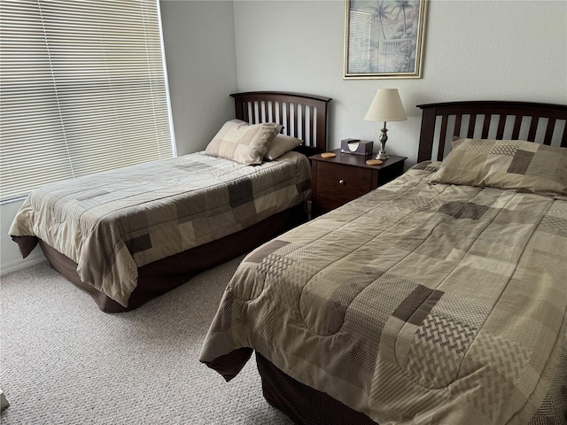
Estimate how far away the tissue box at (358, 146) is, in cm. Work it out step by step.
Opposite edges: (340, 145), (373, 148)
Physical span ≈ 25.3 cm
Apparent span = √((373 − 340)² + (148 − 145)²) = 33 px
Focal length ≈ 390 px
Distance from the camera = focal length × physical span ÷ apparent span = 390 × 25.3 ÷ 33 = 299.0 cm
